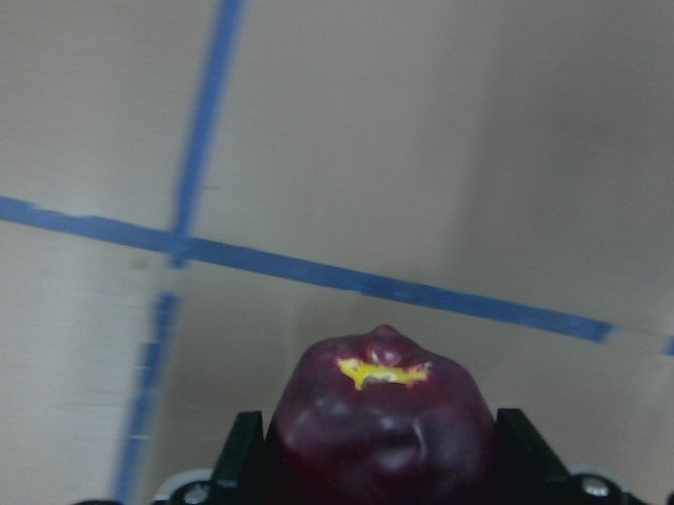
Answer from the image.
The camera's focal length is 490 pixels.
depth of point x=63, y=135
20.6 centimetres
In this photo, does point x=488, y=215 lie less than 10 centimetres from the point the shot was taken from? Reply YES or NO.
NO
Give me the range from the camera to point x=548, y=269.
22.7 centimetres
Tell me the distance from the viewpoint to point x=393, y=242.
22.0 centimetres
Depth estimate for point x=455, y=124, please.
21.5 centimetres
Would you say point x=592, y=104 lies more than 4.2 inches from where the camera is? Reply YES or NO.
YES
